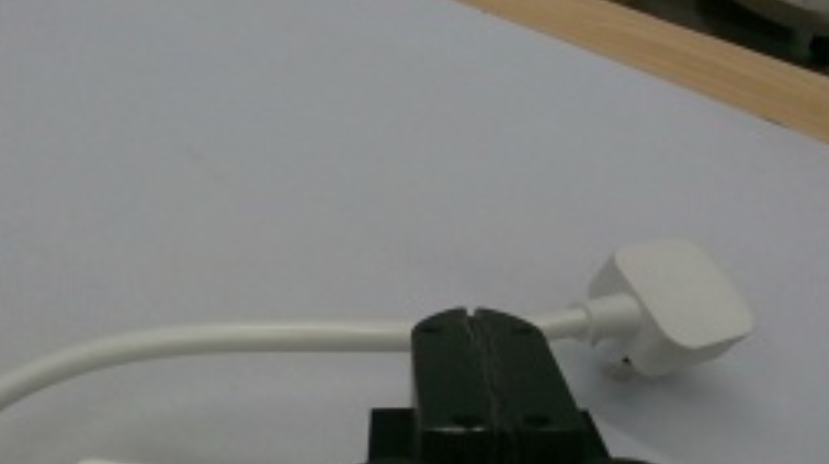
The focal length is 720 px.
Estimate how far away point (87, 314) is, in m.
0.227
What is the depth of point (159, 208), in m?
0.261
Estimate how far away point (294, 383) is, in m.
0.214
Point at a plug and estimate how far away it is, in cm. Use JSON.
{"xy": [666, 307], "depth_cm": 19.7}
